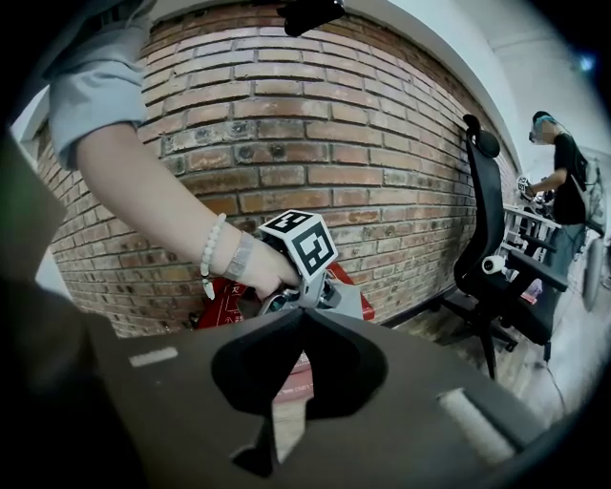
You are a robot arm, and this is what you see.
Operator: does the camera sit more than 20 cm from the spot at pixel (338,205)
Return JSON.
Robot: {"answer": true}
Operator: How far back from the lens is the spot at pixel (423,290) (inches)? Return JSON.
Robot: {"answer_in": 27.4}
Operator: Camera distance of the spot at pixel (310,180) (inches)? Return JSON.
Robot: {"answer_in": 14.2}
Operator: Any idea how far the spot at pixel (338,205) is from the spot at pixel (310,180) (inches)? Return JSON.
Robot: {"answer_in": 4.2}
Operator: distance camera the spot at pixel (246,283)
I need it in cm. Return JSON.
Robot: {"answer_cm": 15.7}
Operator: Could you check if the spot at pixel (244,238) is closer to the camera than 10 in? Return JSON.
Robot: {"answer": true}
